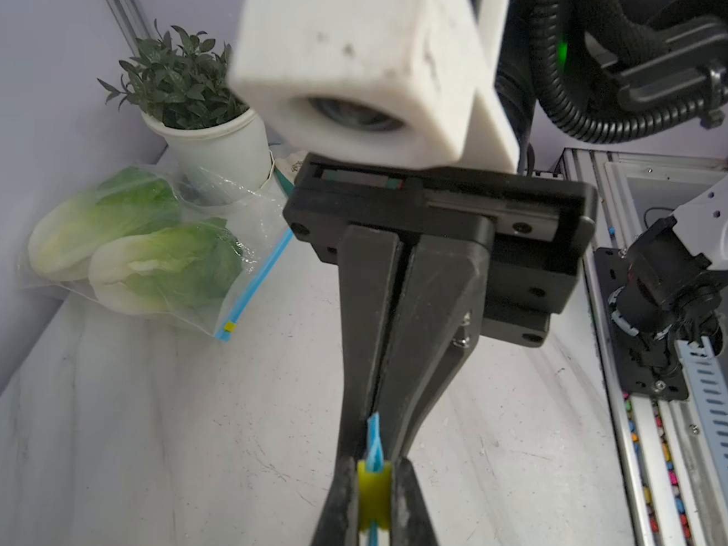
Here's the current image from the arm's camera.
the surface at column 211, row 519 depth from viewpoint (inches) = 15.0
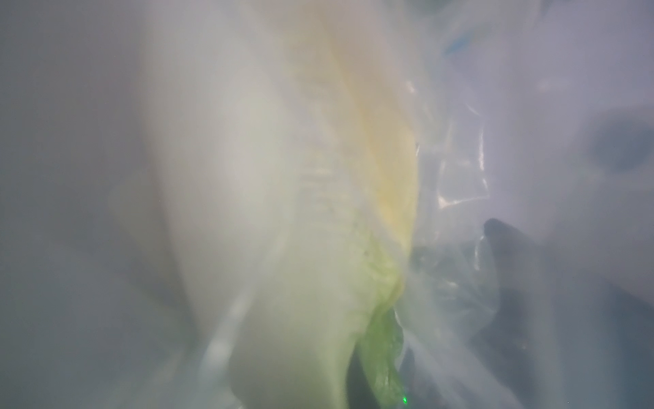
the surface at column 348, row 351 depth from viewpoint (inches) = 2.9
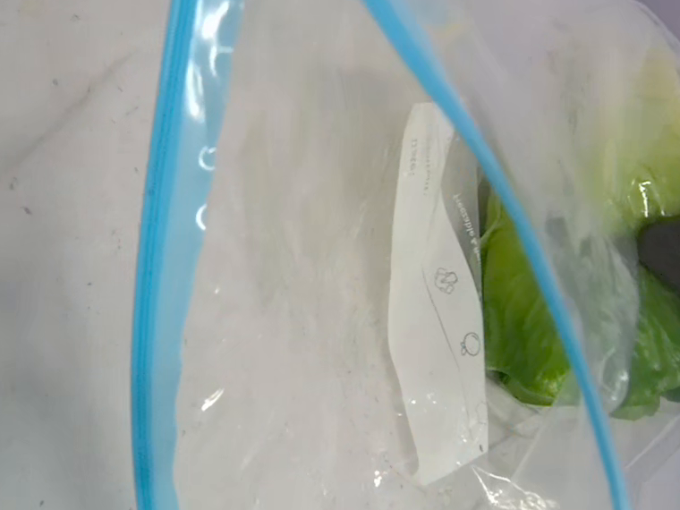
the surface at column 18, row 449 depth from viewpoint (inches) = 4.9
